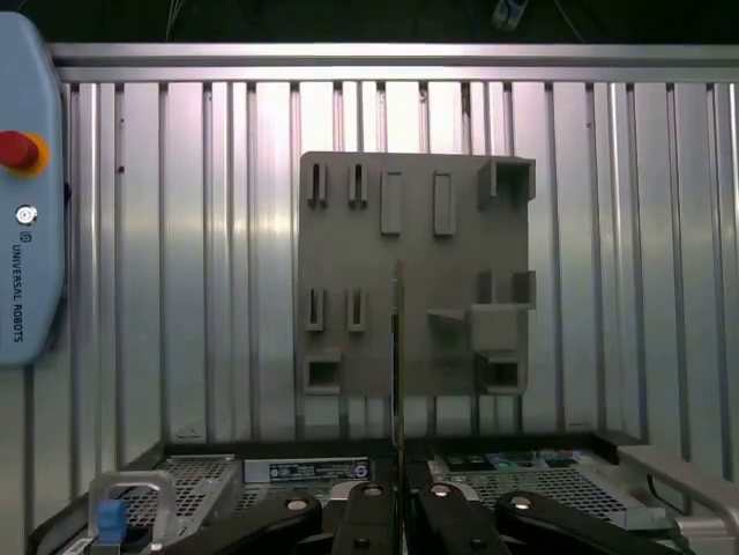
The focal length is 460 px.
Please report the distance between the lens and the spot at pixel (57, 385). (Unit: mm)
401 mm
Which object lies further away from the lens, the spot at pixel (547, 152) or the spot at pixel (24, 143)?
the spot at pixel (547, 152)
I want the one farther from the camera, the spot at pixel (707, 117) or the spot at pixel (527, 475).
the spot at pixel (707, 117)
Distance to the spot at pixel (360, 28) exceeds distance to the spot at pixel (407, 256) by how much? (Unit: mm)
840 mm
So how far is the spot at pixel (527, 475) from the spot at pixel (57, 385)? (Unit: mm)
404 mm
I want to know how far the spot at pixel (24, 143) is from the spot at pixel (707, 117). (Unit: mm)
603 mm
Give the 3D distance separating the spot at pixel (407, 256) and the spot at pixel (547, 152). (Unit: mm)
168 mm
